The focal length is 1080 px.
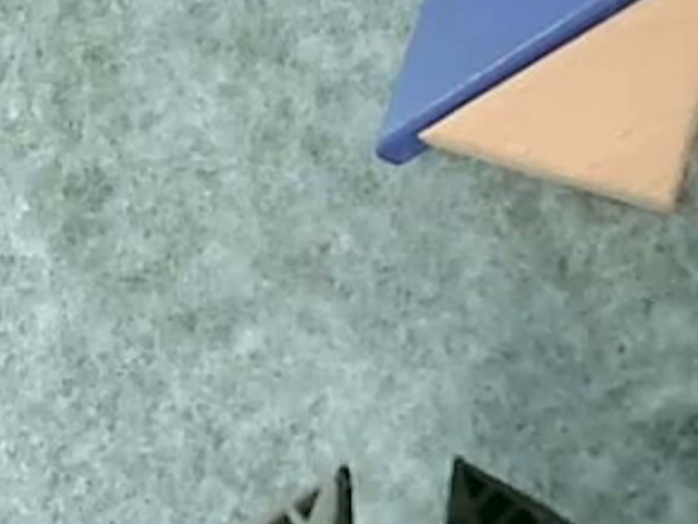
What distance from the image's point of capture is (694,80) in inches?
5.08

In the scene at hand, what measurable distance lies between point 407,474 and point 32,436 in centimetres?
7.1

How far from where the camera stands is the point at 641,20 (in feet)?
0.435

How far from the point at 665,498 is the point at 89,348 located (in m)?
0.098

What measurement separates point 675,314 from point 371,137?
0.052 meters

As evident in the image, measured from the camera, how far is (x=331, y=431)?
15.7 cm

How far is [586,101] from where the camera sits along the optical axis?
0.135 meters

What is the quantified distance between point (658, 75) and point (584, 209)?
0.066 feet

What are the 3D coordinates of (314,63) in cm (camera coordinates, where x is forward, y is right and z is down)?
(16.7, -0.5, -3.0)

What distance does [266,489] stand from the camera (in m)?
0.161

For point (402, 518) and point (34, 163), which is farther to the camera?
point (34, 163)

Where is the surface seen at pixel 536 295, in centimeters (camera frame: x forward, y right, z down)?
(14.3, 2.5, 0.4)

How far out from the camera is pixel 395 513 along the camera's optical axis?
15.0 cm

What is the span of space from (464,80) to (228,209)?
0.153 feet

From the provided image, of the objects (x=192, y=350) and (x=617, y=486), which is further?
(x=192, y=350)

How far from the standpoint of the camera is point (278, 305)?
0.538ft

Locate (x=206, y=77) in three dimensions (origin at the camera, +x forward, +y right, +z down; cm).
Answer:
(17.6, -2.2, -2.9)

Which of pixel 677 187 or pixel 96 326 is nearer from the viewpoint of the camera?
pixel 677 187

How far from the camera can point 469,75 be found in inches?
5.62

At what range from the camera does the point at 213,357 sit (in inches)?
6.65
